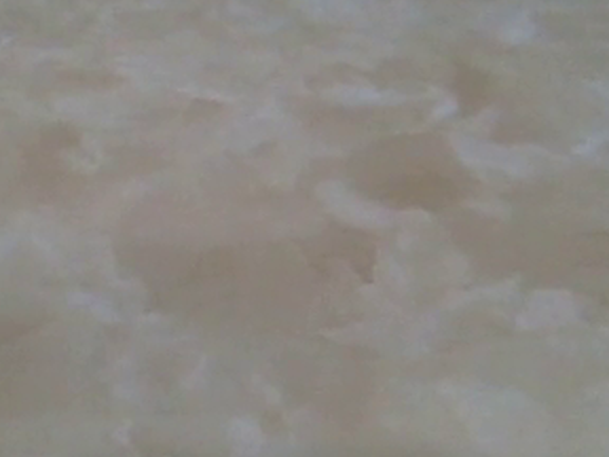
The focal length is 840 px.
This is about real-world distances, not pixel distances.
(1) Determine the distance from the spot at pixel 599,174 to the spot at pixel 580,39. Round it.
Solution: 8 centimetres
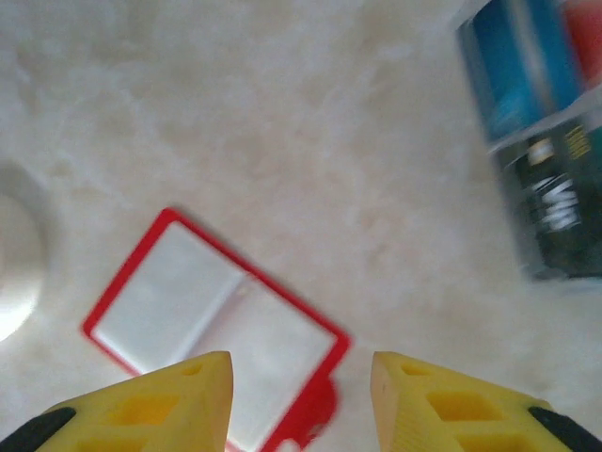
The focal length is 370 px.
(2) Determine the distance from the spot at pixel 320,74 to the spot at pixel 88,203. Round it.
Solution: 19 centimetres
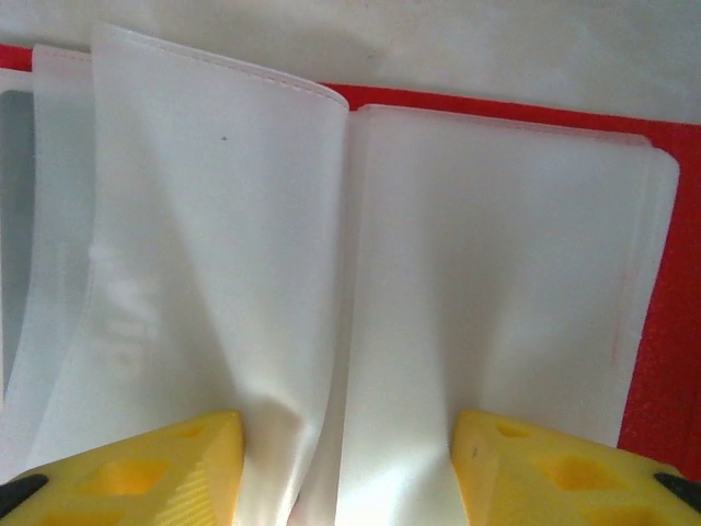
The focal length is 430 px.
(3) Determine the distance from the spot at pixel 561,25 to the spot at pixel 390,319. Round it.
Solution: 7 centimetres
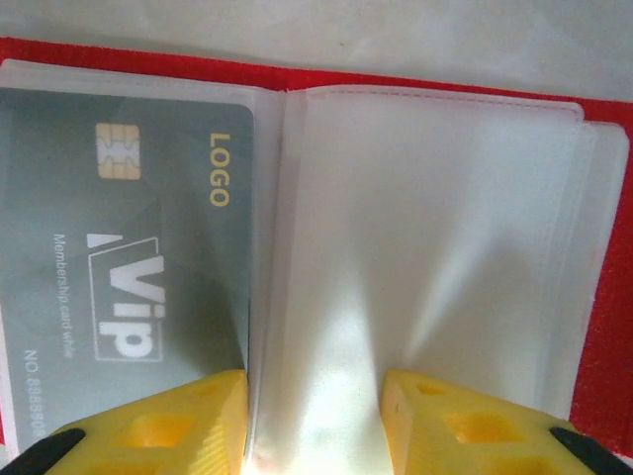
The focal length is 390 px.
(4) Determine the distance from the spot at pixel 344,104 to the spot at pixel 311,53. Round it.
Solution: 2 centimetres
